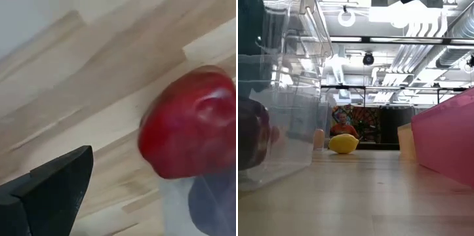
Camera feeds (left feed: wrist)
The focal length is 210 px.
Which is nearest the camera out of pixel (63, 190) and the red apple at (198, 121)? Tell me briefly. That's pixel (63, 190).
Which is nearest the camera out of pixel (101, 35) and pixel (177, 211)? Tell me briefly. That's pixel (101, 35).
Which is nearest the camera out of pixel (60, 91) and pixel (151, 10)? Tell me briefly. That's pixel (151, 10).
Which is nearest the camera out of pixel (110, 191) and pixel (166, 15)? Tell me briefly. That's pixel (166, 15).
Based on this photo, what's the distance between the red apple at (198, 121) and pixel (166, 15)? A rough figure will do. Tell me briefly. Best guess: 7 centimeters.
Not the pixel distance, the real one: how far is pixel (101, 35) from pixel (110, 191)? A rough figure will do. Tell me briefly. Approximately 16 centimeters.
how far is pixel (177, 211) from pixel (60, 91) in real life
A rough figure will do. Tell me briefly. Somewhere around 21 centimeters.
